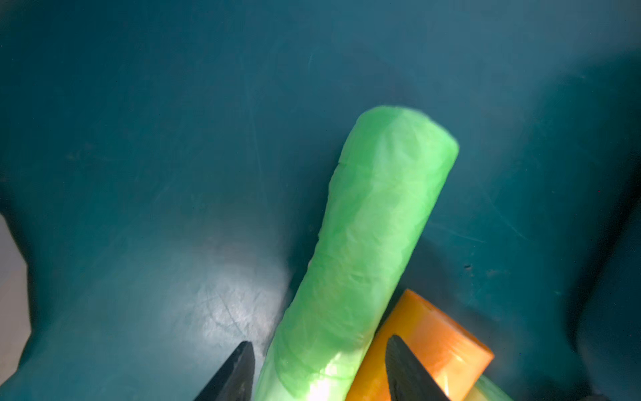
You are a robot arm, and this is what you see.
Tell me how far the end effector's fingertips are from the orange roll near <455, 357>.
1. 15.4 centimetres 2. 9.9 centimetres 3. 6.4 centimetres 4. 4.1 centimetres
3. 6.4 centimetres
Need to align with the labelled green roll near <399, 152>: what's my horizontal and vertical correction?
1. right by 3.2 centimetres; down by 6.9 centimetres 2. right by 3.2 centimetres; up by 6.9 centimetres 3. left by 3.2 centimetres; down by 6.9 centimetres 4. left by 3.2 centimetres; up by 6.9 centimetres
2. right by 3.2 centimetres; up by 6.9 centimetres
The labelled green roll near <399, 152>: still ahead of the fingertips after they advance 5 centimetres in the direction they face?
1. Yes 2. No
2. No
